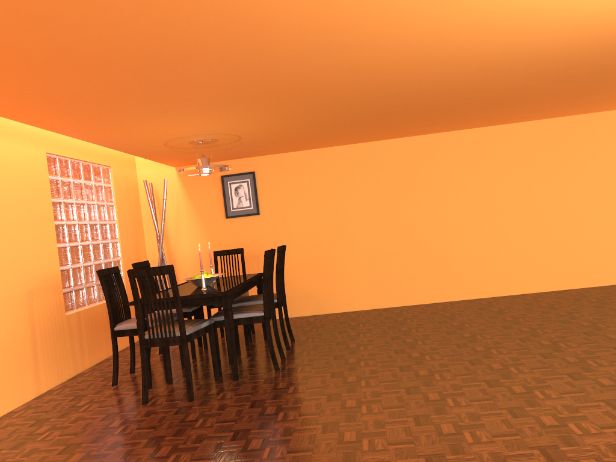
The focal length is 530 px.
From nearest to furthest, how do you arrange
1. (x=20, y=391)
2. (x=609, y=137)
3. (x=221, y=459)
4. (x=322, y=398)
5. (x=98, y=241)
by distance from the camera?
(x=221, y=459)
(x=322, y=398)
(x=20, y=391)
(x=98, y=241)
(x=609, y=137)

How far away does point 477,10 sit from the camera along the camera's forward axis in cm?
215

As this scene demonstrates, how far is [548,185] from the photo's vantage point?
5.32 m

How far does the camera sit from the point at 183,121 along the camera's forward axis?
11.6ft

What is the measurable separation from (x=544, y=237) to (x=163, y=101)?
13.2 ft

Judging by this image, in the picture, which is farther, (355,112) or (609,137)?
(609,137)

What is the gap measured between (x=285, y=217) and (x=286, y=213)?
0.04 m

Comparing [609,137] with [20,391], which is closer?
[20,391]

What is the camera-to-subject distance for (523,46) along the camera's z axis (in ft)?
8.94

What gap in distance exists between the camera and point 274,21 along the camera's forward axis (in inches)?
79.3

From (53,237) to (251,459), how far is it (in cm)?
263

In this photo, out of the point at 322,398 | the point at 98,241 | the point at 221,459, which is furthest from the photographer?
the point at 98,241

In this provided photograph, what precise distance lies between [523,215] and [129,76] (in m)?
4.19

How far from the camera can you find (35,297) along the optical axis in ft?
12.1

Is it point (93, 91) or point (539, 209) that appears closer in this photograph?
point (93, 91)

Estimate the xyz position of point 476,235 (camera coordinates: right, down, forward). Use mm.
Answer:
(1706, 46, 5392)

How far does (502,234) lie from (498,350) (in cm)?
222

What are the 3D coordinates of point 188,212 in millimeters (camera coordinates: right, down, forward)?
(-1267, -195, 5662)

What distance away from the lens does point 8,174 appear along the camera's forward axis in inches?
140

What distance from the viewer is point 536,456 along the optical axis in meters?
1.94

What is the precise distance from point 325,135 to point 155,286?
6.44 feet

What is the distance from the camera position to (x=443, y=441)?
2159 millimetres

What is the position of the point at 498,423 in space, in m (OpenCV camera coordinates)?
(0.81, 0.82, 2.27)
